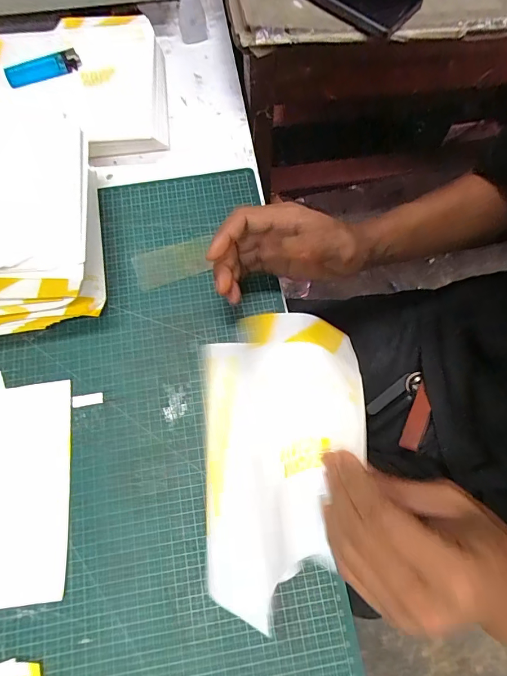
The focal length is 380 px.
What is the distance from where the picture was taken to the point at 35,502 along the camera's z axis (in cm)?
31.8

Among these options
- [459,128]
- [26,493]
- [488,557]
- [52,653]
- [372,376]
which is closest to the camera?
[488,557]

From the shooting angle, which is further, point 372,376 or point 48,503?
point 372,376

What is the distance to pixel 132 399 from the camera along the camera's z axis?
1.144 feet

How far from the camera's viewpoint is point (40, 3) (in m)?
0.522

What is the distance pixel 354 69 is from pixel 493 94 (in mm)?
216

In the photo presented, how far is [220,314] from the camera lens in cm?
37.8

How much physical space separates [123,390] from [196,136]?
32.8 centimetres

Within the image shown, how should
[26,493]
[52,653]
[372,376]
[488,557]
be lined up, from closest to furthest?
[488,557], [52,653], [26,493], [372,376]

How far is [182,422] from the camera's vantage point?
33.9 centimetres

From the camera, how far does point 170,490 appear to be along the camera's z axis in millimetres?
317

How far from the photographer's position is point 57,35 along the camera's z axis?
0.497 m

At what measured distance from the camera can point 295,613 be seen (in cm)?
28.4

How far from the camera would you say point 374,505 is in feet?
0.677

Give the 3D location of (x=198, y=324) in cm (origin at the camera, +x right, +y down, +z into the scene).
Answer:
(-5.3, -1.3, 37.4)

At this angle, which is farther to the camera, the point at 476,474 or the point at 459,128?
the point at 459,128

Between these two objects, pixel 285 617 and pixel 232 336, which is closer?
pixel 285 617

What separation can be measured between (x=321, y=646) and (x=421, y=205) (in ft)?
1.217

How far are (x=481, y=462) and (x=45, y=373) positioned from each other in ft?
1.410

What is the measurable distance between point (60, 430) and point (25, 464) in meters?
0.040

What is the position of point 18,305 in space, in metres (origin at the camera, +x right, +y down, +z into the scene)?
(-0.200, -0.027, 0.329)

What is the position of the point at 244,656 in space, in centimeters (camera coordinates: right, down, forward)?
(-0.7, 23.4, 27.4)

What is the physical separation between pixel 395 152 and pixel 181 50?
1.085 feet
